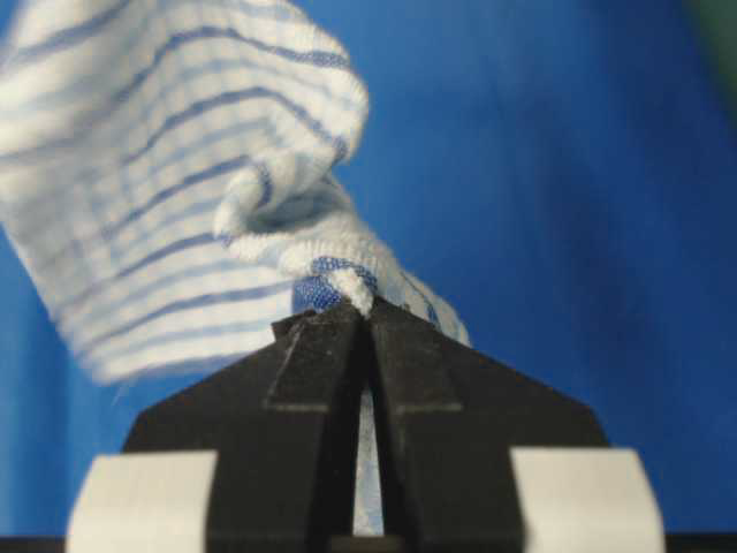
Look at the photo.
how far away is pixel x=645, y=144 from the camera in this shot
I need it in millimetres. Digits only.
472
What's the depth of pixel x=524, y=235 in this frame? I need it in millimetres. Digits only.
445
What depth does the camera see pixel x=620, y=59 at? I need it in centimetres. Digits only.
49.5
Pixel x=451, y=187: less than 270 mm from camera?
no
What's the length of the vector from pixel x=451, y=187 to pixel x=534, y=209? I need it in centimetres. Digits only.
5.2
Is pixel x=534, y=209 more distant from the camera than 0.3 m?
yes
